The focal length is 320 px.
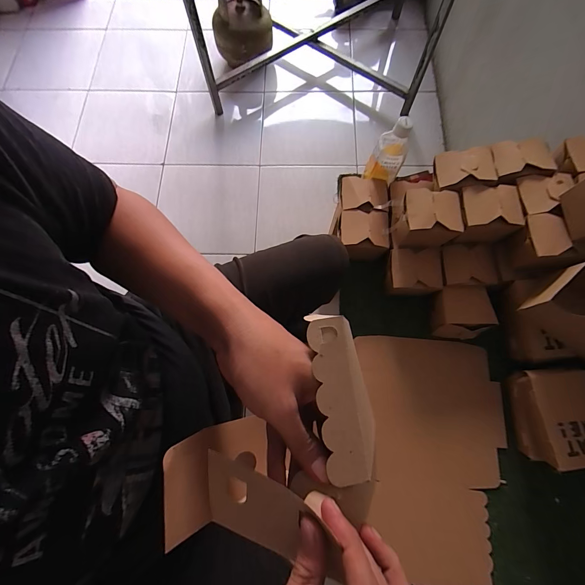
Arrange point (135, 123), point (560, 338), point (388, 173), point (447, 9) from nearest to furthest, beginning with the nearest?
point (560, 338) < point (388, 173) < point (447, 9) < point (135, 123)

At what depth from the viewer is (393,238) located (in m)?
0.63

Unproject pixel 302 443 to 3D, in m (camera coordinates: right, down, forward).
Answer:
(0.008, 0.113, 0.237)

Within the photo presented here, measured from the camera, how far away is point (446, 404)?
0.62m

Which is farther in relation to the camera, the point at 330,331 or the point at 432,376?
the point at 432,376

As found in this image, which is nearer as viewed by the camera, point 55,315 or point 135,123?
point 55,315

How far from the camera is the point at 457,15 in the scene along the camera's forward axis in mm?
1173

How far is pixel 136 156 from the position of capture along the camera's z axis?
4.484 feet

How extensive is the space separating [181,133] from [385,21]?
114.3 centimetres

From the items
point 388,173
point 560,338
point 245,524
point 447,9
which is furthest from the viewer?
point 447,9

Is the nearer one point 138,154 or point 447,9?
point 447,9

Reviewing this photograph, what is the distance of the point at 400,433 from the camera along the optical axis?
1.977 ft

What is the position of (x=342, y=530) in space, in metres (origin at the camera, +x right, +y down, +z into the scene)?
(0.031, 0.150, 0.200)

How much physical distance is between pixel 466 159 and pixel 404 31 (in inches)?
58.70

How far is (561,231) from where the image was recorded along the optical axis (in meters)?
0.54

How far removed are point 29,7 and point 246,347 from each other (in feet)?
8.74

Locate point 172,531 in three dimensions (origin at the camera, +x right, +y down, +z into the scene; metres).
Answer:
(-0.089, 0.176, 0.233)

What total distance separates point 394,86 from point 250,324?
1.47 meters

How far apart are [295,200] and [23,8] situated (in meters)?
2.04

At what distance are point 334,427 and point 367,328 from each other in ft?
1.57

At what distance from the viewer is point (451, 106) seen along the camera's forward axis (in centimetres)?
142.3

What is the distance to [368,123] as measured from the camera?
1.55 meters

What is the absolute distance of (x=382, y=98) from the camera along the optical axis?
1.45 m
